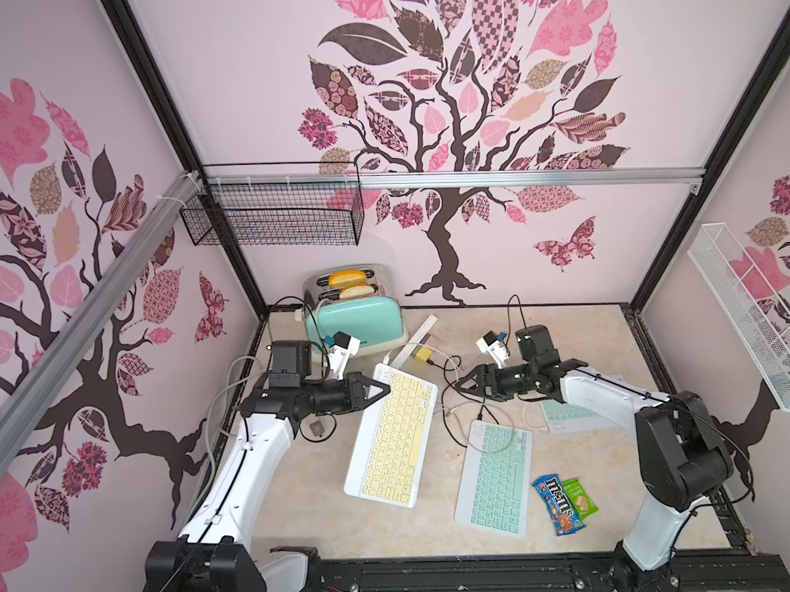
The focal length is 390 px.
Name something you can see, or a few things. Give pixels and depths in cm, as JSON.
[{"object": "yellow USB charger", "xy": [422, 353], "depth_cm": 108.9}]
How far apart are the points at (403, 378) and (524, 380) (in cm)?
24.5
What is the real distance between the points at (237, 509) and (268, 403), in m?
0.164
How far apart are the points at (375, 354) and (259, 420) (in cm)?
58.4
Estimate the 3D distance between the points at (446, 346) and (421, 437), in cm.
39.7
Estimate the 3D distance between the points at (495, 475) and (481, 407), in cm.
17.8
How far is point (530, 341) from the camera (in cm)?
76.6
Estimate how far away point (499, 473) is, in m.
0.894
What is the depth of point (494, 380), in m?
0.798
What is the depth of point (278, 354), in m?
0.622
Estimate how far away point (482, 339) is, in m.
0.872
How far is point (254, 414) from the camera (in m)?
0.544
